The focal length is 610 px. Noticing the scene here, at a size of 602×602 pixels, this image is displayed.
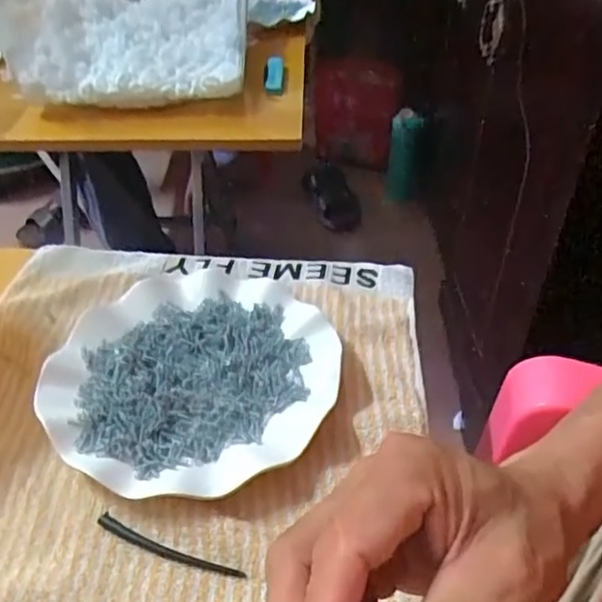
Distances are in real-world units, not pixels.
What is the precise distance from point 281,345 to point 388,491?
0.22 meters

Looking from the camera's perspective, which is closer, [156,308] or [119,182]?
[156,308]

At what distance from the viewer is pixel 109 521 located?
337 mm

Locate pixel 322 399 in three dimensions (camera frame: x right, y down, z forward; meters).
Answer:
(0.013, 0.061, 0.378)

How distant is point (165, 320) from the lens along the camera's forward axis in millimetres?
436

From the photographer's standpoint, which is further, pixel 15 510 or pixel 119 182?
pixel 119 182

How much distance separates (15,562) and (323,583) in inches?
8.24

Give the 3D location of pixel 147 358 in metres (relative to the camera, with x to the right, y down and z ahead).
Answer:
(-0.103, 0.038, 0.409)

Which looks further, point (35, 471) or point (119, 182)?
point (119, 182)

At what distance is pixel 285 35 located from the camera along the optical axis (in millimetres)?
990

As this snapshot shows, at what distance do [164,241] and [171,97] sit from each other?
562 mm

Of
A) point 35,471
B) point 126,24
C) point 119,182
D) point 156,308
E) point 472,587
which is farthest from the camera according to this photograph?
point 119,182

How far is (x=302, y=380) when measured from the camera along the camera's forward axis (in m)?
0.40

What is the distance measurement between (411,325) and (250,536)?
0.680 feet

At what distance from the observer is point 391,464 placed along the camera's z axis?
8.61 inches

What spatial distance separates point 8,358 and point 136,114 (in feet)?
1.30

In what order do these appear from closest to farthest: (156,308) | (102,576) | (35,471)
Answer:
1. (102,576)
2. (35,471)
3. (156,308)

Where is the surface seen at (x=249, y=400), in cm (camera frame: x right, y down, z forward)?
(-3.3, 6.3, 38.9)

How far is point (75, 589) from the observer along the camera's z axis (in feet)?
1.02

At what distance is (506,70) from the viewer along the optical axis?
2.677ft

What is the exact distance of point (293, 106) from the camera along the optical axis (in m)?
0.78

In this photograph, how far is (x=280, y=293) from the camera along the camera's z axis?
45.2 centimetres

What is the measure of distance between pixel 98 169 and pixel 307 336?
2.604 feet
